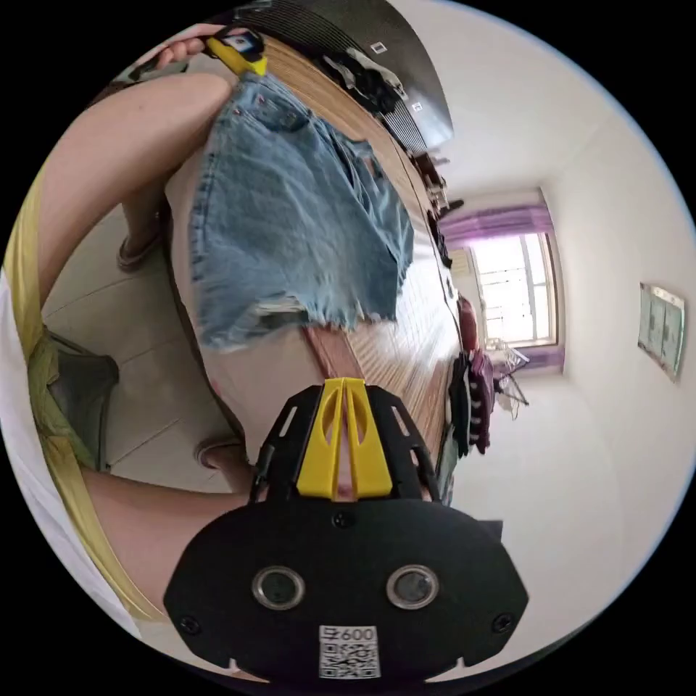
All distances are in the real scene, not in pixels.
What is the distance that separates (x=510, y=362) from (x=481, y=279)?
2055 millimetres

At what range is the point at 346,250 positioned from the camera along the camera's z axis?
299mm

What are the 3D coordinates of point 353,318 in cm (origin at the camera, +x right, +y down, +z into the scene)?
(0.8, -6.1, 31.3)

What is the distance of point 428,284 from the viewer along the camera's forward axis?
82.5 cm

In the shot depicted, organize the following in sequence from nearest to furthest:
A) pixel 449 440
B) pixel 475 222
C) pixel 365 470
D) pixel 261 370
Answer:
pixel 365 470
pixel 261 370
pixel 449 440
pixel 475 222

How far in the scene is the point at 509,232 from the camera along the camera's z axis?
3059 mm

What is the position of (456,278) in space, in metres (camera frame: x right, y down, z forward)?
(2.495, -1.818, 4.122)

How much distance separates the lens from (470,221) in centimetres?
337.4

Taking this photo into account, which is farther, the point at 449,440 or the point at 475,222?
the point at 475,222

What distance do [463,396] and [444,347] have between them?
0.742ft

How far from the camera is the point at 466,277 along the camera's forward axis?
4014 mm

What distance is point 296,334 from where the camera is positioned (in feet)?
0.763

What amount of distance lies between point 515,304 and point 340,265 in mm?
5217

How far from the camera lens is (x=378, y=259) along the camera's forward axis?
34.6 cm

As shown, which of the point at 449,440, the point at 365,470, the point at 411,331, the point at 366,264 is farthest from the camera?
the point at 449,440

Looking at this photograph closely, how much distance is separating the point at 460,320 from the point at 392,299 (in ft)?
4.928

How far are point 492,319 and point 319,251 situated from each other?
515.6 cm

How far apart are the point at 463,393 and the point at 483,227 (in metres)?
4.576

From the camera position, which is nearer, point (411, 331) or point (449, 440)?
point (411, 331)

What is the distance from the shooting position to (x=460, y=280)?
4098mm

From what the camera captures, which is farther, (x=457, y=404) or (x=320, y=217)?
(x=457, y=404)

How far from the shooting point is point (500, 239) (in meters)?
3.247

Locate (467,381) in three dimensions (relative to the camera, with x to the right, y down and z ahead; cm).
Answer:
(50.9, 10.1, 77.7)
